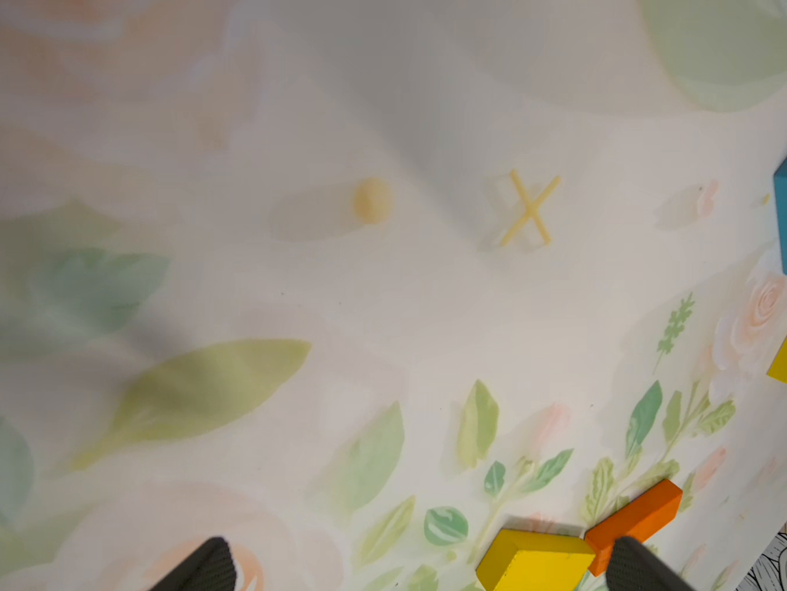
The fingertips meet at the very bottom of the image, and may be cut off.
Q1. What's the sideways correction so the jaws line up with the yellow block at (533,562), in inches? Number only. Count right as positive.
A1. 2.3

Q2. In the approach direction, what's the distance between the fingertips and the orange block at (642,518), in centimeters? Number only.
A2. 12.9

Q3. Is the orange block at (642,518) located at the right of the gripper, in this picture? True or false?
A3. true

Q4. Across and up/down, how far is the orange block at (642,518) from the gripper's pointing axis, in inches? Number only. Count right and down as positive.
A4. [5.9, 5.5]

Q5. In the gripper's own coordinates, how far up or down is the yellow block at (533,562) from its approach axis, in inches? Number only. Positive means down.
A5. 4.5

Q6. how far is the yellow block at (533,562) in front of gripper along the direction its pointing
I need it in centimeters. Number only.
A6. 8.0

